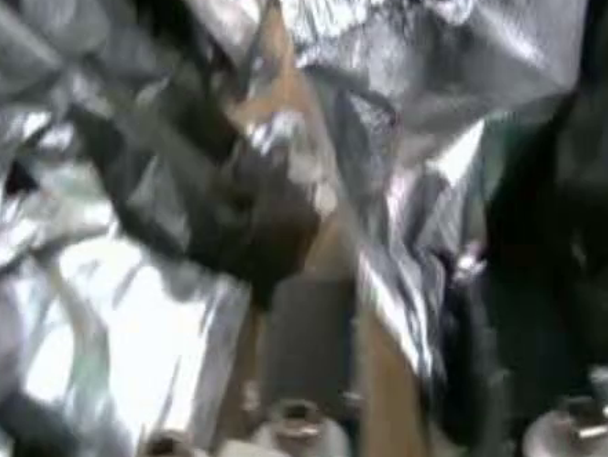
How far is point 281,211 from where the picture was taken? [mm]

~320 millimeters

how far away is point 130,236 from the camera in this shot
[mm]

~267 millimeters

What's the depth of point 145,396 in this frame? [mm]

~260 millimeters

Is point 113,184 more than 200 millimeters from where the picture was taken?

yes

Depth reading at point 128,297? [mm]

~263 millimeters

